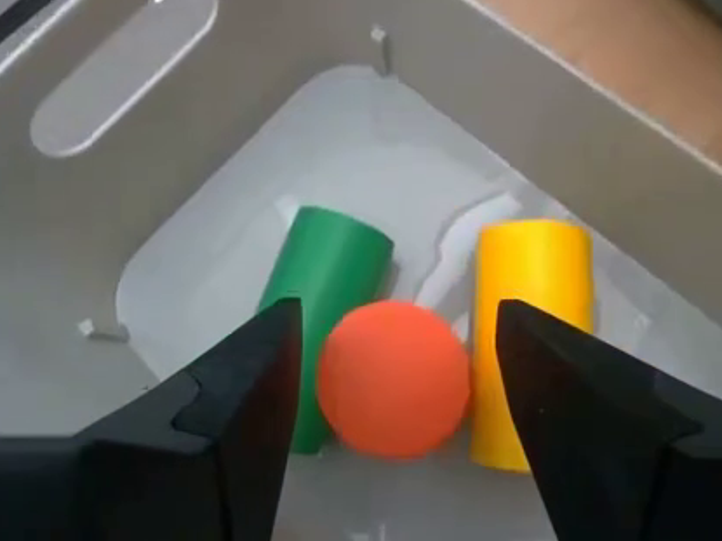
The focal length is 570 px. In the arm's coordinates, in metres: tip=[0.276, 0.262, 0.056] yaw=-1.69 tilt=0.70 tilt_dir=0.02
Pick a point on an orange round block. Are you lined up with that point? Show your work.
Orange round block: at (394, 376)
Where the gripper would land if lowered straight down: (399, 333)
Offset right in the image ≈ -0.001 m
Offset up in the image ≈ -0.008 m
Image right, in the arm's axes = (cos(yaw), sin(yaw)) = (cos(-1.69), sin(-1.69)) = (-0.119, -0.993)
Image up, in the arm's axes = (-sin(yaw), cos(yaw)) = (0.993, -0.119)
Move = offset right * image right + offset up * image up = -0.001 * (-0.119, -0.993) + (-0.008) * (0.993, -0.119) = (-0.008, 0.002) m
Target = tip + move = (0.276, 0.262) + (-0.008, 0.002) = (0.268, 0.264) m
Length of the move = sqrt((-0.008)^2 + 0.002^2) = 0.008 m
Lined up (within 0.02 m)? 0.008 < 0.02, so yes
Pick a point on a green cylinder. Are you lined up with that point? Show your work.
Green cylinder: at (329, 289)
Where the gripper would land if lowered straight down: (399, 333)
Offset right in the image ≈ -0.018 m
Offset up in the image ≈ 0.017 m
Image right, in the arm's axes = (cos(yaw), sin(yaw)) = (cos(-1.69), sin(-1.69)) = (-0.119, -0.993)
Image up, in the arm's axes = (-sin(yaw), cos(yaw)) = (0.993, -0.119)
Move = offset right * image right + offset up * image up = -0.018 * (-0.119, -0.993) + 0.017 * (0.993, -0.119) = (0.019, 0.016) m
Target = tip + move = (0.276, 0.262) + (0.019, 0.016) = (0.295, 0.278) m
Length of the move = sqrt(0.019^2 + 0.016^2) = 0.025 m
Lined up (within 0.02 m)? 0.025 >= 0.02, so no
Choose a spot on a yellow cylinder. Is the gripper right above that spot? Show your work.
Yellow cylinder: at (536, 267)
Where the gripper would land if lowered straight down: (399, 333)
Offset right in the image ≈ 0.032 m
Offset up in the image ≈ 0.020 m
Image right, in the arm's axes = (cos(yaw), sin(yaw)) = (cos(-1.69), sin(-1.69)) = (-0.119, -0.993)
Image up, in the arm's axes = (-sin(yaw), cos(yaw)) = (0.993, -0.119)
Move = offset right * image right + offset up * image up = 0.032 * (-0.119, -0.993) + 0.020 * (0.993, -0.119) = (0.016, -0.034) m
Target = tip + move = (0.276, 0.262) + (0.016, -0.034) = (0.292, 0.228) m
Length of the move = sqrt(0.016^2 + (-0.034)^2) = 0.038 m
Lined up (within 0.02 m)? 0.038 >= 0.02, so no
